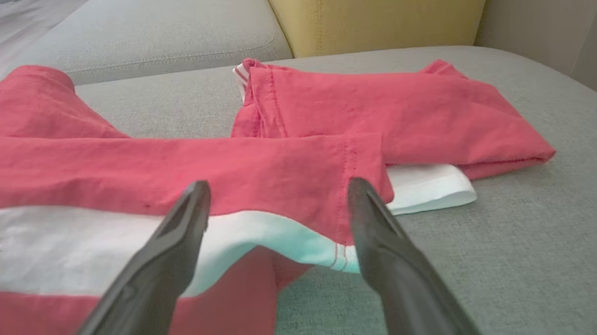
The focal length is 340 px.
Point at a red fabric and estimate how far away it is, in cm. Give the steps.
Pixel: (443, 117)
Edges: (248, 83), (537, 133)
Apparent span = √((537 − 248)² + (133 − 83)²) = 293 px
Actual span ≈ 20.7 cm
Distance from the camera = focal length × actual span / apparent span = 340 × 20.7 / 293 = 24.0 cm
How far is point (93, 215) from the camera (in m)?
0.151
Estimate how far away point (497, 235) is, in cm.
20.0
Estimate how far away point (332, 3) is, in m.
0.530
